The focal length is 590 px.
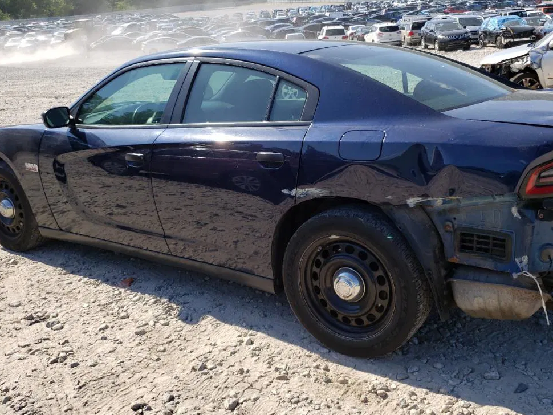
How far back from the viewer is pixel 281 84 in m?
3.38

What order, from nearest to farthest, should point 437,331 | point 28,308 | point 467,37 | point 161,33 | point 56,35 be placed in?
point 437,331 < point 28,308 < point 467,37 < point 161,33 < point 56,35

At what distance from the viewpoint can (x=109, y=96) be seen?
4.39m

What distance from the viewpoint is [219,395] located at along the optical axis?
9.90 ft

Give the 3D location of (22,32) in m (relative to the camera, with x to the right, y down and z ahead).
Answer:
(-27.97, -19.29, 65.66)

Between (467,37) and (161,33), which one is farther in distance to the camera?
(161,33)

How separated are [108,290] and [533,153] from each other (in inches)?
122

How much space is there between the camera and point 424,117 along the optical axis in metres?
2.88

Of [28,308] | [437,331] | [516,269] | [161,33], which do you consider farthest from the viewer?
[161,33]

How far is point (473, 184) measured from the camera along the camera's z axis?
8.52 feet

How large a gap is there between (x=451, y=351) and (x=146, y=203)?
6.96 feet

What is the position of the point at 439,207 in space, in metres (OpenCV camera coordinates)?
(0.77, 0.00, 2.73)

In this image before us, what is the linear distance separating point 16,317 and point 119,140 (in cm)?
137

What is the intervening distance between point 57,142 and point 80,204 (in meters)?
0.51

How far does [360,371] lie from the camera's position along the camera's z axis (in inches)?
123

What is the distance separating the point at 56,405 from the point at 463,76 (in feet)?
9.96

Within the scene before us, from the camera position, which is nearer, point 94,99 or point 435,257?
point 435,257

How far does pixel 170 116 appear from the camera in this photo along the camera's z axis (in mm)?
3825

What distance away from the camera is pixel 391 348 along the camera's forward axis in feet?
9.99

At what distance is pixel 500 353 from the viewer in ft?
10.3

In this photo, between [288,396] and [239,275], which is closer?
[288,396]

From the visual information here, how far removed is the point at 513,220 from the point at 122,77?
2978 millimetres

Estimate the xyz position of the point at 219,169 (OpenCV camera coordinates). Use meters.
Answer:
(-0.34, -0.22, 3.46)
